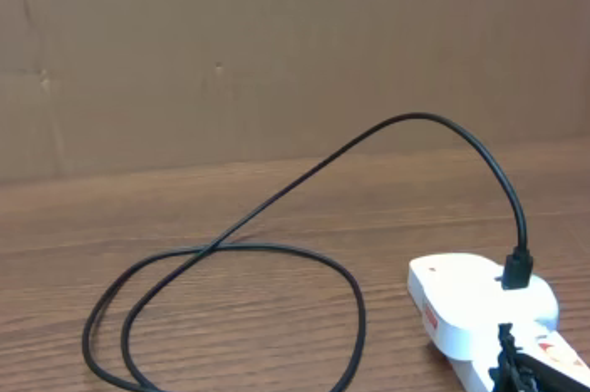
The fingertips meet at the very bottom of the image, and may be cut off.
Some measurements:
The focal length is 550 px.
Q: How far would my fingertips travel in a straight line to get to the small black connector (centimeters)? A rough figure will do. Leave out the unit.
A: 26
